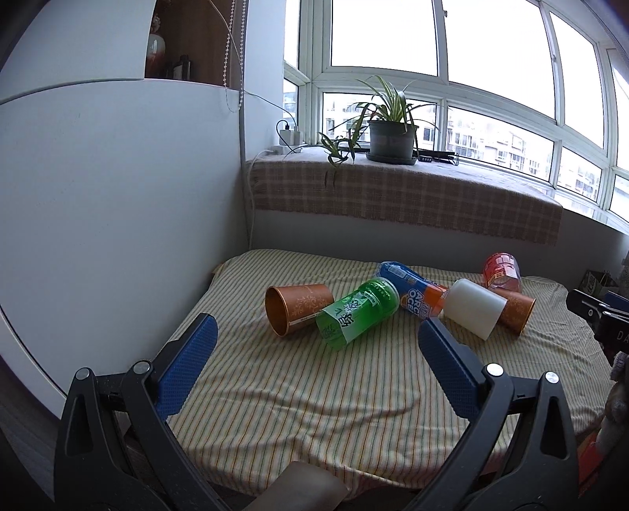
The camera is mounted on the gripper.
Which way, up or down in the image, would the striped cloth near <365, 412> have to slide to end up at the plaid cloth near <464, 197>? up
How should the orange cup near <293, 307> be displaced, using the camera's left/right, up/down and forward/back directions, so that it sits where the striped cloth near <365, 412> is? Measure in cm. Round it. 8 to the right, 10 down, 9 back
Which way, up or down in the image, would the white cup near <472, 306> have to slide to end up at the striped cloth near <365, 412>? down
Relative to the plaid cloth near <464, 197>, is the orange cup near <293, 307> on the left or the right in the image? left
